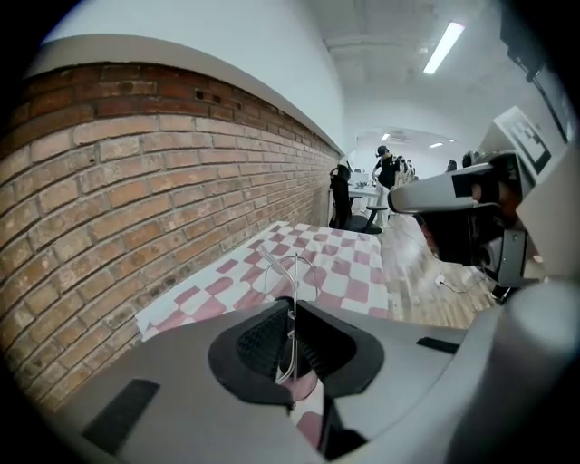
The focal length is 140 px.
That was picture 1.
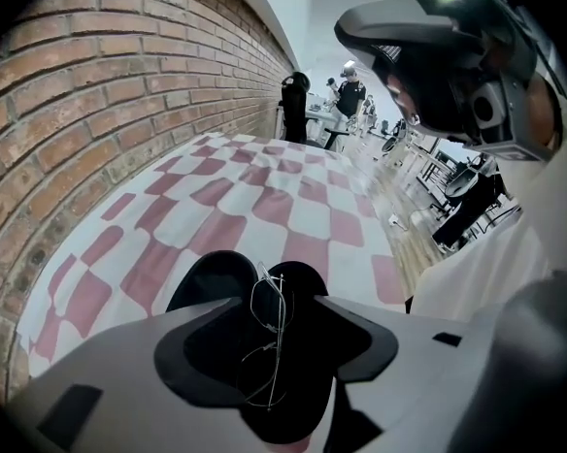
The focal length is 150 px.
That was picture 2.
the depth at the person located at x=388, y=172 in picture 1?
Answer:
201.8 centimeters
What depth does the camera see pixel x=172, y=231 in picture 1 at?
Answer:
34.2 centimeters
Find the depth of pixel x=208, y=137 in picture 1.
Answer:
37.8 centimeters
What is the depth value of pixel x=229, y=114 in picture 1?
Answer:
41.9 centimeters
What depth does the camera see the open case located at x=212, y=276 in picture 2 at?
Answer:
13.3 centimeters
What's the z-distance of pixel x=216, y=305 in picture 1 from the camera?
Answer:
32.5 centimeters
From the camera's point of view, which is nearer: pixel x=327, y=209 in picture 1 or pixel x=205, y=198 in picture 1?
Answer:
Pixel x=205, y=198 in picture 1
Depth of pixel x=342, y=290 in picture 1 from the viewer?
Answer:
36.6 centimeters
